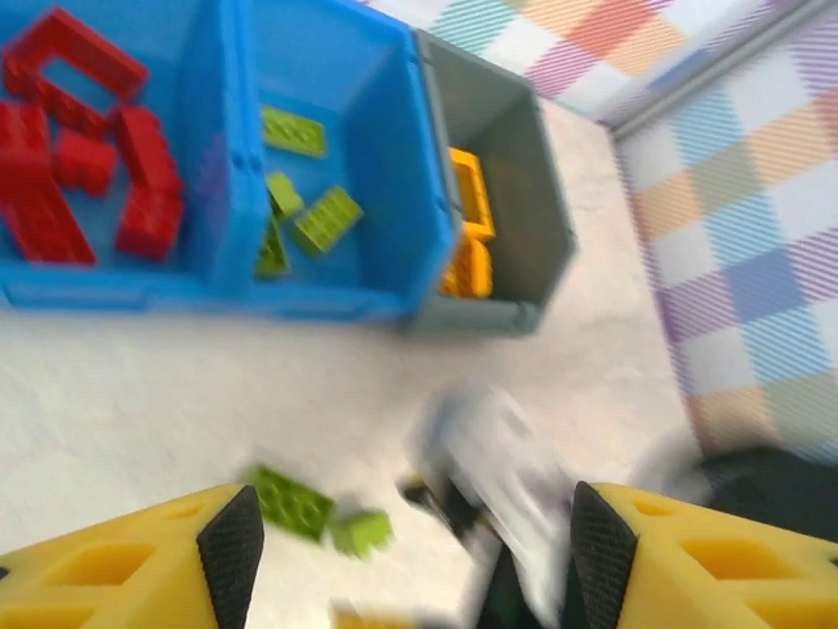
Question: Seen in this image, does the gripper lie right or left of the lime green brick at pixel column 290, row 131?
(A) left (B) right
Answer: B

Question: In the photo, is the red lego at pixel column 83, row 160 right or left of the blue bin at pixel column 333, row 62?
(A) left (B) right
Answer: A

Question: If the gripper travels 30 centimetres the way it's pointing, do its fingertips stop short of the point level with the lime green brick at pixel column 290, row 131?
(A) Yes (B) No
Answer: A

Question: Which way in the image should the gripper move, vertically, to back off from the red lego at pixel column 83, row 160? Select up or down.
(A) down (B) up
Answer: A

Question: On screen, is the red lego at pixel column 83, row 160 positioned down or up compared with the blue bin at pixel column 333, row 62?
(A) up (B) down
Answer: B

